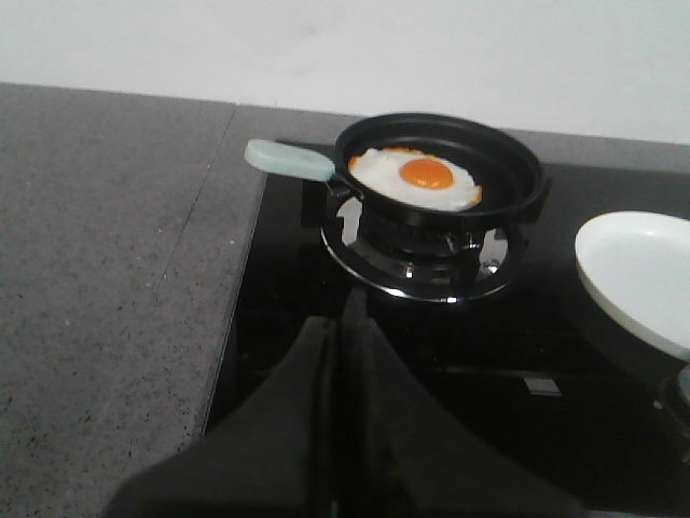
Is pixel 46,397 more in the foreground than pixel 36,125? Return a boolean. True
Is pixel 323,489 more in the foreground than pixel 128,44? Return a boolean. True
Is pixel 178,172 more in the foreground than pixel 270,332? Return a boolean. False
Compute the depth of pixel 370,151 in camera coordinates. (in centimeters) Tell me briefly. Looks like 44.2 centimeters.
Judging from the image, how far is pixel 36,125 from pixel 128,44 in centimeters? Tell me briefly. Around 14.5 centimeters.
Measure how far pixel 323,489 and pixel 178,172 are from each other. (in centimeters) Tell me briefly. 50.0 centimeters or so.
